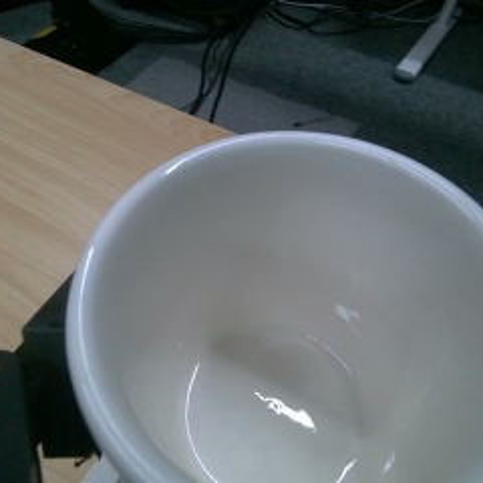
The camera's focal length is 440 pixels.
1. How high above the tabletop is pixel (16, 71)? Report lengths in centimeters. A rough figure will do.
around 0cm
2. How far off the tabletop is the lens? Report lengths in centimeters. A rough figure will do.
around 24cm
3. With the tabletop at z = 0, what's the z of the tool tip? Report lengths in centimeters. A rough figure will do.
around 14cm
